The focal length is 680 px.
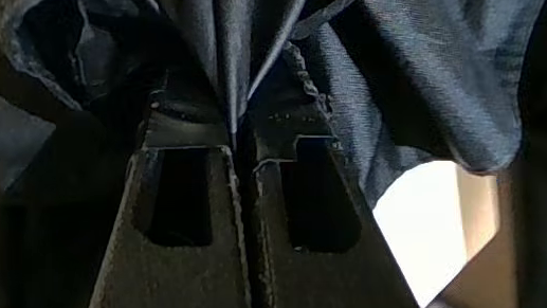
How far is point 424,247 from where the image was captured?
508 mm

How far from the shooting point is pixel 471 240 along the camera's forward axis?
0.564 m

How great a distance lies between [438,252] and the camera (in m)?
0.529

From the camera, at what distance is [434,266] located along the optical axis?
0.531 m
